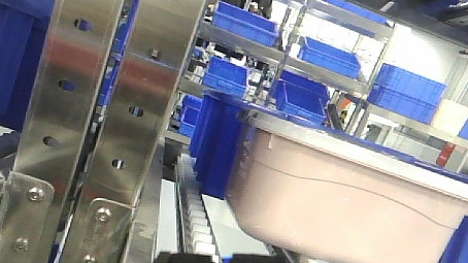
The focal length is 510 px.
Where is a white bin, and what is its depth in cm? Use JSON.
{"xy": [346, 207], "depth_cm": 61.3}
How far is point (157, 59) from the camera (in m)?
0.41
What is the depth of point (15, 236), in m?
0.44
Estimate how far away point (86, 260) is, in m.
0.46
